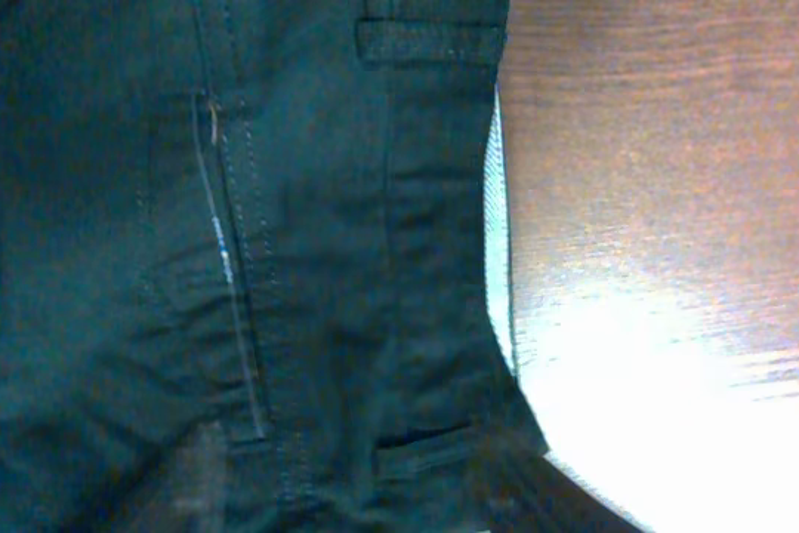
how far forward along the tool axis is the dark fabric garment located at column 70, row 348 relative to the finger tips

3.8in

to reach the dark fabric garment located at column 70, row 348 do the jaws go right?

No

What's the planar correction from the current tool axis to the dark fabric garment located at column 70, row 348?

Left 4.7in, down 1.9in

